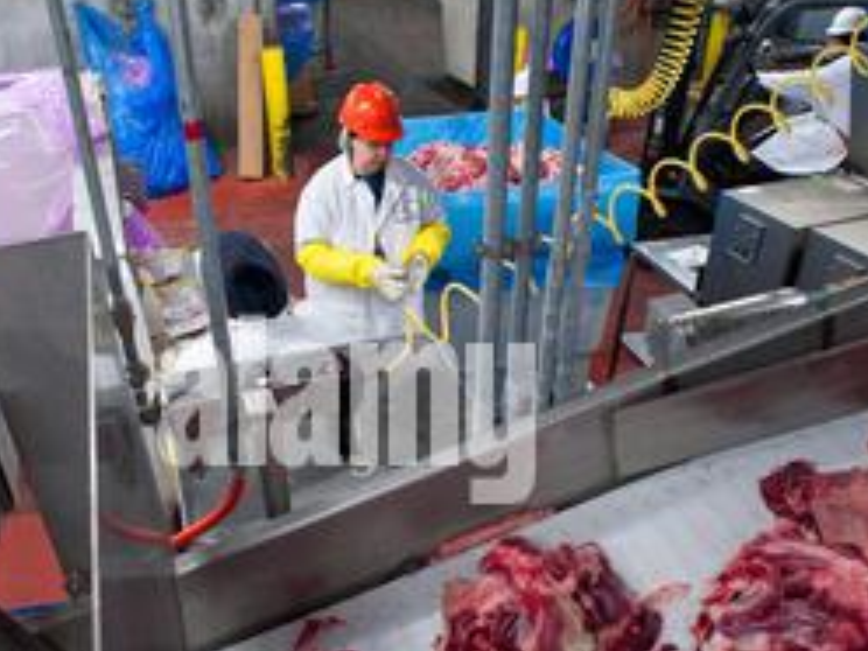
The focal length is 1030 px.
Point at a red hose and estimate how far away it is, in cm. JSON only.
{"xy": [194, 530], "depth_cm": 254.9}
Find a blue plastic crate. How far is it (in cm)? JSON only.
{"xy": [544, 201], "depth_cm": 459.5}
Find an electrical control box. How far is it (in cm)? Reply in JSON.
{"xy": [782, 229], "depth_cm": 348.6}
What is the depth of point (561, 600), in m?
2.41
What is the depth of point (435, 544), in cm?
259.9
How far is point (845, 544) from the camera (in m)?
2.51
